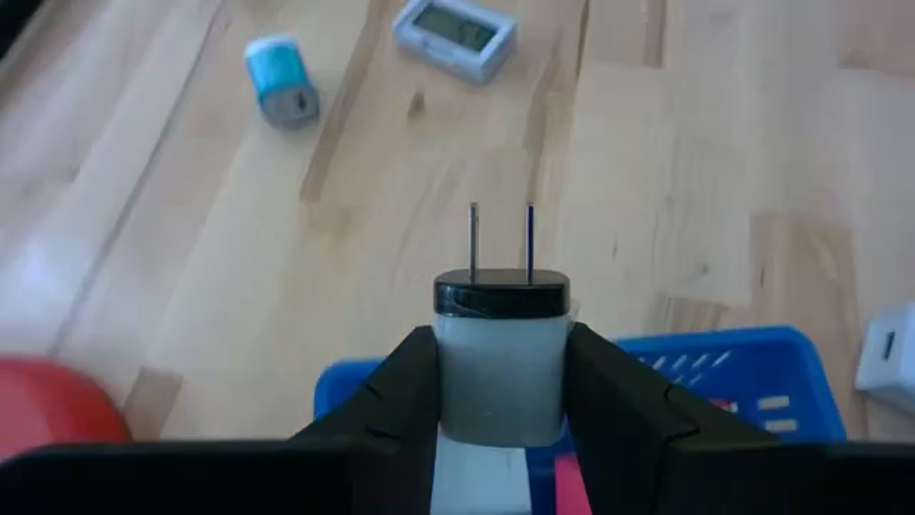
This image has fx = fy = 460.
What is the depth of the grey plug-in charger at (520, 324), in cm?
9.0
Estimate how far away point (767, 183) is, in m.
0.21
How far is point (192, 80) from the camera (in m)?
0.27
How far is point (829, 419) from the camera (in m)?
0.13
